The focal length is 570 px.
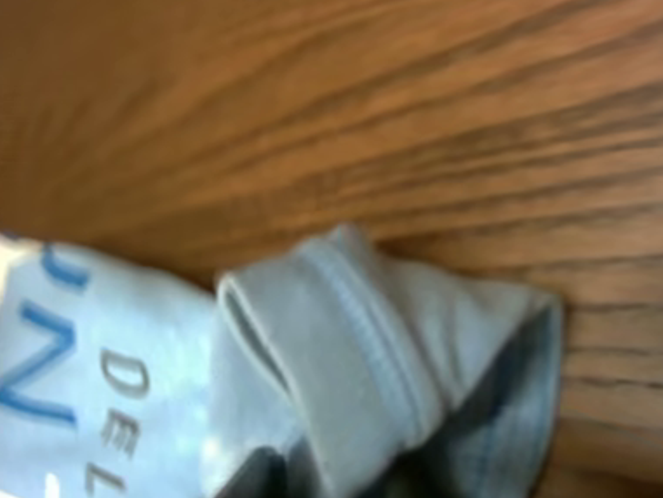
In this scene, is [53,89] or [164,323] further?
[53,89]

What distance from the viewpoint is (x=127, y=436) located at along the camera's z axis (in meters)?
0.147

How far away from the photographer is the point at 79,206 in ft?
0.773

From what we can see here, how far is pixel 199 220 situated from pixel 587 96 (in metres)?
0.120

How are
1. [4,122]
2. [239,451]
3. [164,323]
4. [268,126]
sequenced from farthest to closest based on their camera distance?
[4,122] → [268,126] → [164,323] → [239,451]

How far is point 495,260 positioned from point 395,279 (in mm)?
32

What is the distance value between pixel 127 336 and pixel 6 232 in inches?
6.77

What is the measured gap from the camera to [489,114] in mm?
125

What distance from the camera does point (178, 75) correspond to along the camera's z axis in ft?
0.658

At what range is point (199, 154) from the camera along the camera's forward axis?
0.189 m

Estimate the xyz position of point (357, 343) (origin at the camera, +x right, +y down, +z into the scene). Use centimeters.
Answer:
(0.4, 1.5, 8.9)

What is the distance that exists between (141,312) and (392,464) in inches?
3.52

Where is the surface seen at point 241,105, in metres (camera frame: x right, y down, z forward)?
(-0.028, -0.045, 0.178)

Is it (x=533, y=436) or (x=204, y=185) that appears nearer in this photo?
(x=533, y=436)

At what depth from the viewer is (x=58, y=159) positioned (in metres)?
0.252

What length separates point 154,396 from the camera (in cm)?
14.4

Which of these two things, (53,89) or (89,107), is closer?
(89,107)

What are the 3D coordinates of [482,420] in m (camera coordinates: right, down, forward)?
(0.029, 0.033, 0.108)

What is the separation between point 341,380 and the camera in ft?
0.281

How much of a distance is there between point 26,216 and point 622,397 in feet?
0.857

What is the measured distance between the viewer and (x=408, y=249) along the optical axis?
0.134 metres

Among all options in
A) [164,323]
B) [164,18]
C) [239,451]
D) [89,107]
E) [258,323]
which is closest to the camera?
[258,323]

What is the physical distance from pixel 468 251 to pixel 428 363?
42 mm
